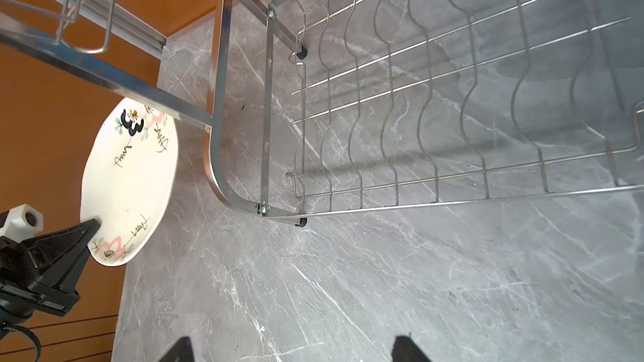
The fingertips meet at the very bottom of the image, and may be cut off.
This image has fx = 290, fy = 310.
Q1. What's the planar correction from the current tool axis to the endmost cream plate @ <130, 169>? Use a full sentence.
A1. Aligning the claw with the endmost cream plate @ <130, 169> in the tool frame takes 20.5 centimetres to the left and 6.0 centimetres down.

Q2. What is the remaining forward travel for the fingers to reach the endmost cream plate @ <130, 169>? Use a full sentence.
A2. The fingertips would come level with the endmost cream plate @ <130, 169> after a forward move of 28.1 centimetres.

